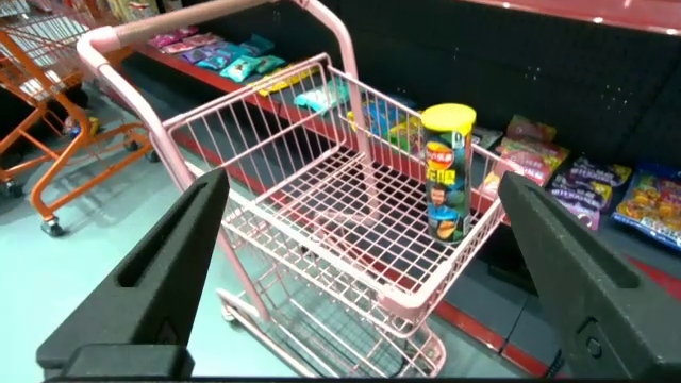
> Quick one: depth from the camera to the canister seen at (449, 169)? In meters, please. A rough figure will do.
0.47 m from the camera.
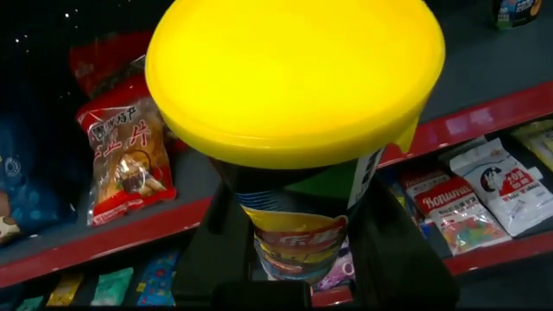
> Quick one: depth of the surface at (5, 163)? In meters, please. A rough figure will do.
0.51 m from the camera.
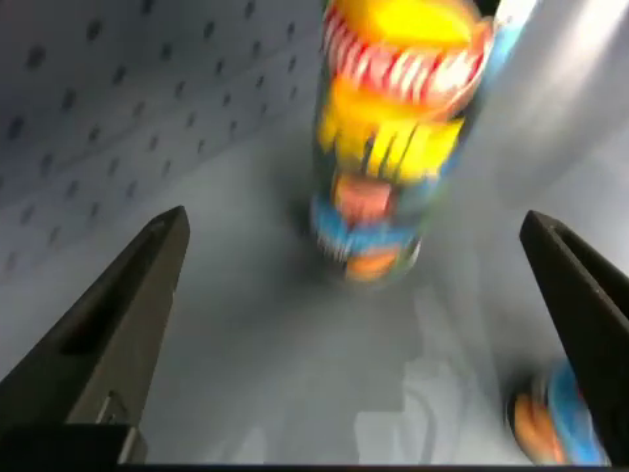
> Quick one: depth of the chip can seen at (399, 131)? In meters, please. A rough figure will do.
0.13 m from the camera.
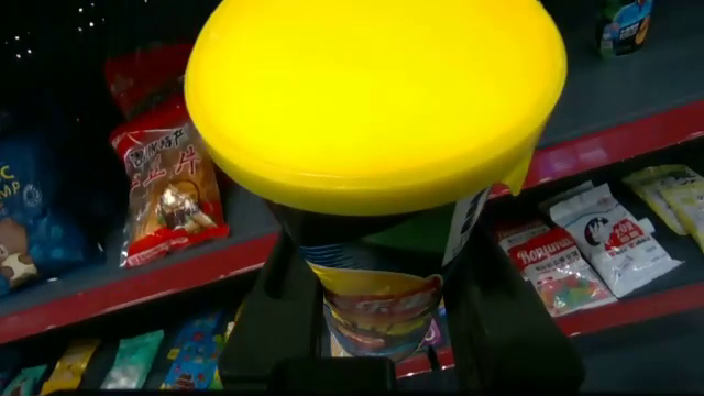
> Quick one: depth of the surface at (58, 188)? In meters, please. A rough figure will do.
0.58 m from the camera.
